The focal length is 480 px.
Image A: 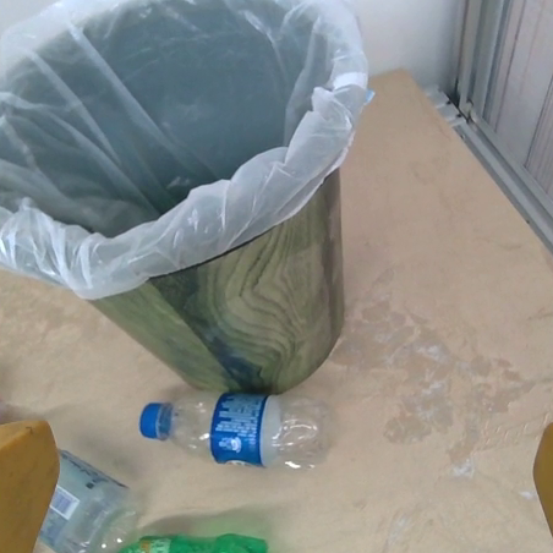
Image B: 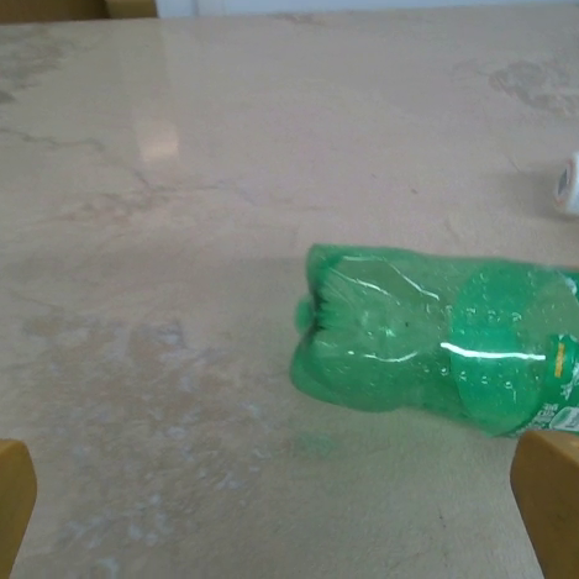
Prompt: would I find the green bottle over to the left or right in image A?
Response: Left.

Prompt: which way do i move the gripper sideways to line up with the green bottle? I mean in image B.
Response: Right.

